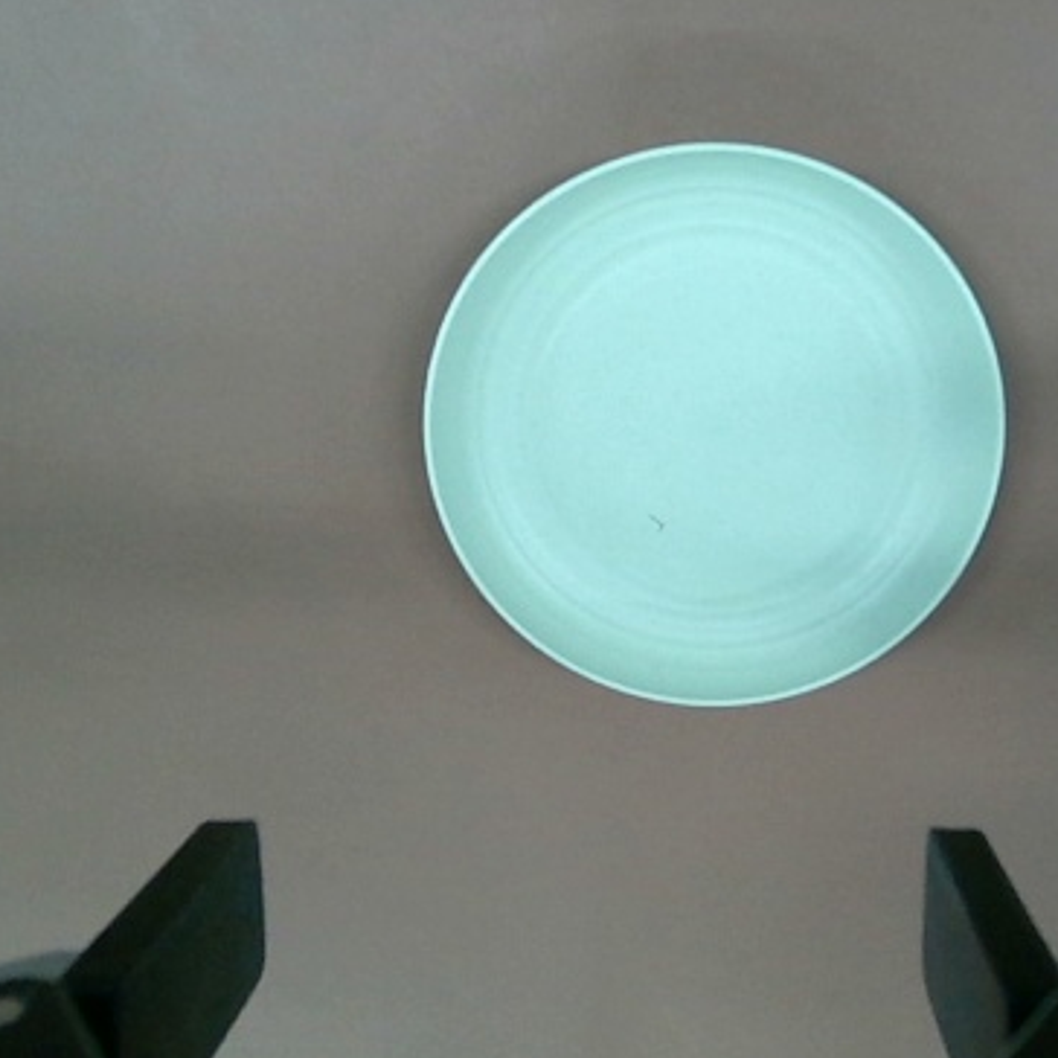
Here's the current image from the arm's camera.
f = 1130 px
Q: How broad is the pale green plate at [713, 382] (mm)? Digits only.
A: 225
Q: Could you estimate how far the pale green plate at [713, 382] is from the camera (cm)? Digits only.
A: 45.2
